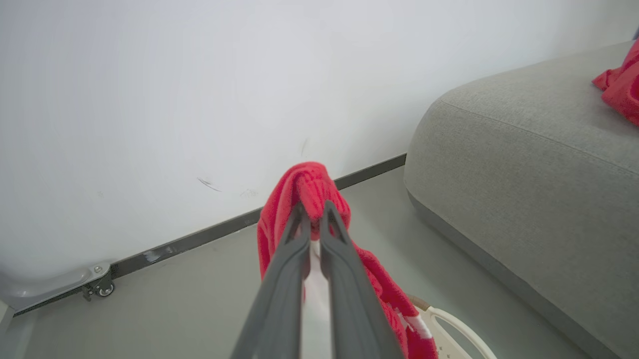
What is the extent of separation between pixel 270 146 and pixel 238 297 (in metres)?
0.391

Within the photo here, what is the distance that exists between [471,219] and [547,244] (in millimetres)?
127

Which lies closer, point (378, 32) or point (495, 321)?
point (495, 321)

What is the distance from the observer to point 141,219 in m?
0.615

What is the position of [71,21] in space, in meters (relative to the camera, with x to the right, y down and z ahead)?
(-0.427, -0.296, 0.380)

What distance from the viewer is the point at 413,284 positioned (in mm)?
550

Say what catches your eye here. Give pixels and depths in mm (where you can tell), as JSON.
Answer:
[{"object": "seat", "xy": [523, 149], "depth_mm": 355}, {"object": "dark baseboard", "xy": [199, 235], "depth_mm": 709}, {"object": "white wall", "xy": [174, 74], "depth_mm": 486}, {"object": "clothing", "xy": [309, 187]}]

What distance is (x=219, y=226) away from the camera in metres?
0.725

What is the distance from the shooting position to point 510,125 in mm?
374

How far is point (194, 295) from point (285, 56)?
0.616 m

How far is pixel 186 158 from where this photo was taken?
58.5 cm

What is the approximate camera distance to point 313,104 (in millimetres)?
651

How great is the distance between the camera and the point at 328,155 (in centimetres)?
76.3

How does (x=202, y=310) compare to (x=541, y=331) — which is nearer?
(x=541, y=331)

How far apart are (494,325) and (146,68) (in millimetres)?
857

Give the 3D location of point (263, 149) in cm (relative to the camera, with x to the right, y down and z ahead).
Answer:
(-15.1, -11.5, 66.1)

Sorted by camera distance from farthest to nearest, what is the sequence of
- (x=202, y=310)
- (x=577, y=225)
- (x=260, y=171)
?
1. (x=260, y=171)
2. (x=202, y=310)
3. (x=577, y=225)

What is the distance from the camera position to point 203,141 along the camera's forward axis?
582mm
